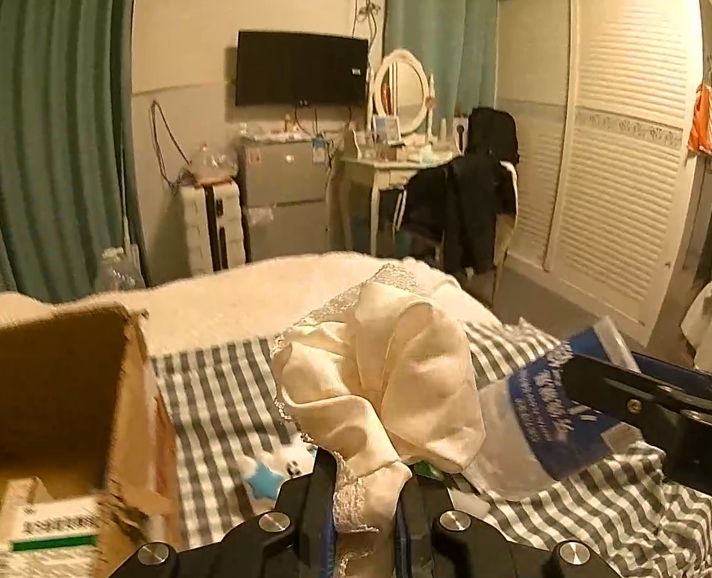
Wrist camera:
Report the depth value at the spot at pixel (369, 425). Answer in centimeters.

From the lens, the spot at pixel (369, 425) is about 9.1 centimeters away.

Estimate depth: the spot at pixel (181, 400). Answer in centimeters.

The distance between the lens and the spot at pixel (181, 400) is 35.9 centimeters.

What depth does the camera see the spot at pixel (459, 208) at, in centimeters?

The spot at pixel (459, 208) appears at a camera distance of 150.5 centimeters.

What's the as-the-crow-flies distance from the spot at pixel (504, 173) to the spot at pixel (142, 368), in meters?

In the real scene, the spot at pixel (504, 173) and the spot at pixel (142, 368) are separated by 1.558 meters, point to point.

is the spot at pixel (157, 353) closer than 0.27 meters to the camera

No.

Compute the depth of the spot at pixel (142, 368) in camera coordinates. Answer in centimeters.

Looking through the camera, the spot at pixel (142, 368) is about 22.5 centimeters away.

